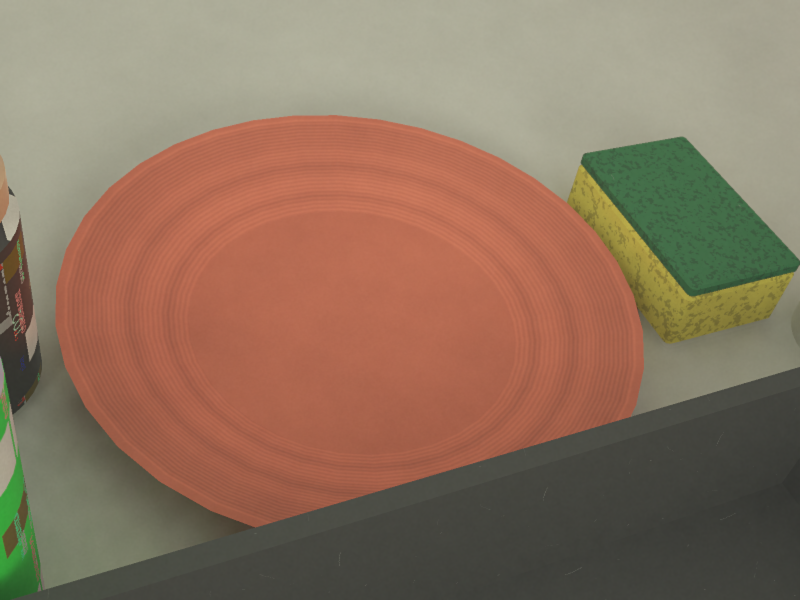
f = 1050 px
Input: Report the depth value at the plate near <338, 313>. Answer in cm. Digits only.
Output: 45
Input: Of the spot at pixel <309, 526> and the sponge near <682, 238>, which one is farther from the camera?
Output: sponge near <682, 238>
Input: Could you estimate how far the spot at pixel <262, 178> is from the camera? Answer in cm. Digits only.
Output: 49
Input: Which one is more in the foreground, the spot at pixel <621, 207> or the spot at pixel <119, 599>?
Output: spot at pixel <119, 599>
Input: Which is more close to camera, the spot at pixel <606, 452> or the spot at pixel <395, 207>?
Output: spot at pixel <606, 452>
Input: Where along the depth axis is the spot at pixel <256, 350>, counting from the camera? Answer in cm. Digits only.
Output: 43
